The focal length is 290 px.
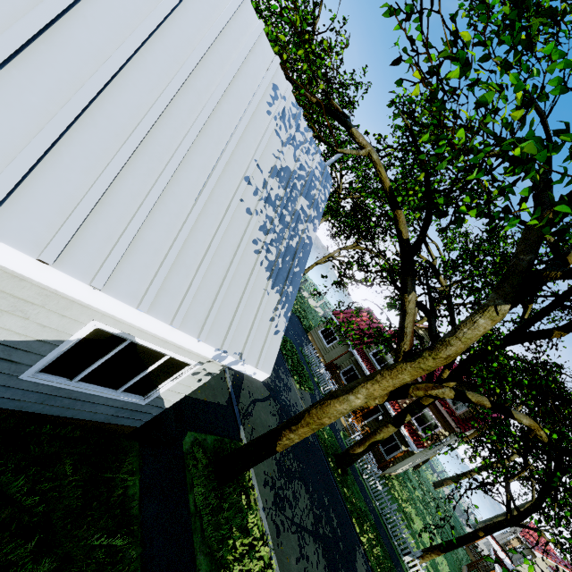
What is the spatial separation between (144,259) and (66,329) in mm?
1467

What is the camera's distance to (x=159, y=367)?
479cm

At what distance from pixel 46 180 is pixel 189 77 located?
219cm

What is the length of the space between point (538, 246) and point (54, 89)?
8046 millimetres

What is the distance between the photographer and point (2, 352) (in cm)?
344

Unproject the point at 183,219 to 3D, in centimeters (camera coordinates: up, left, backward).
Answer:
(83, 127, -355)

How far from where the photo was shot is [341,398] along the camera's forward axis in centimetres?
627

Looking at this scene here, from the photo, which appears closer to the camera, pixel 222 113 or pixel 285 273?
pixel 222 113

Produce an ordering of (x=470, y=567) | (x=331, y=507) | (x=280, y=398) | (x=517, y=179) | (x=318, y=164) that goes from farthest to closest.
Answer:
(x=470, y=567), (x=280, y=398), (x=331, y=507), (x=318, y=164), (x=517, y=179)

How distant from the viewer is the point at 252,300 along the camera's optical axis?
4.72m

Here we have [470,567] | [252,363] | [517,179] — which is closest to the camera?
[517,179]

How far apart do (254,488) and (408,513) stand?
19.2 metres

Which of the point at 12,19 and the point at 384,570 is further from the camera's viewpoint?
the point at 384,570

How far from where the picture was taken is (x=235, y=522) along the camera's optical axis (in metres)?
6.95

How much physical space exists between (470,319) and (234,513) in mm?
7088

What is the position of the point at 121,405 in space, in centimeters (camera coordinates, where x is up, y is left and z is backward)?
(-210, 290, -502)

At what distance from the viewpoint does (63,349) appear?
3756 millimetres

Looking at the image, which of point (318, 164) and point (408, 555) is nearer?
point (318, 164)

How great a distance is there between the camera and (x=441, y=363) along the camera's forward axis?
5.89 meters

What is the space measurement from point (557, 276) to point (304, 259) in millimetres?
4797

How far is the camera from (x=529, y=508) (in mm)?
14461

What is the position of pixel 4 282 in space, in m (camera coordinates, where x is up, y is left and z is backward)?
(0.03, 2.85, -2.89)

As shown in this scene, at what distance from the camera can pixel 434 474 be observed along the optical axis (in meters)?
51.1
